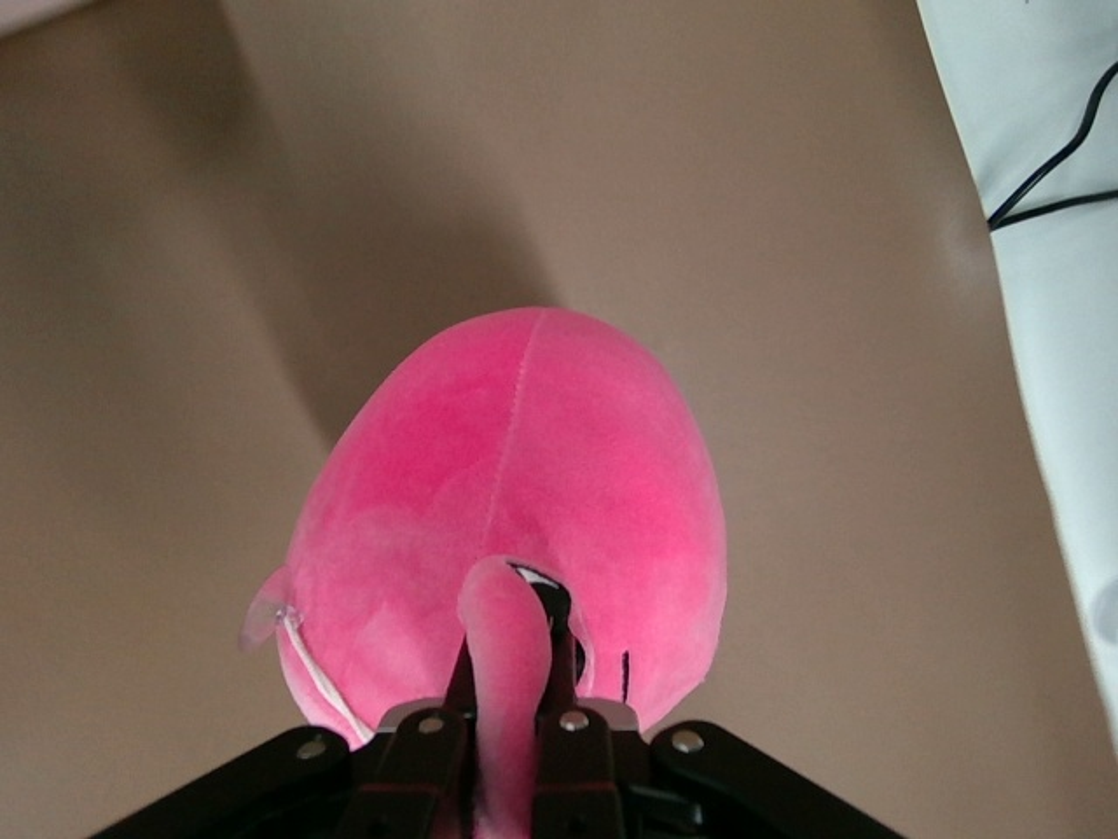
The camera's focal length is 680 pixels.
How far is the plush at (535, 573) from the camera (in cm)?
20.3
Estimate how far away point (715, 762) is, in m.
0.104
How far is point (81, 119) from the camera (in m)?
0.396
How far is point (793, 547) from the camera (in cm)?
48.5
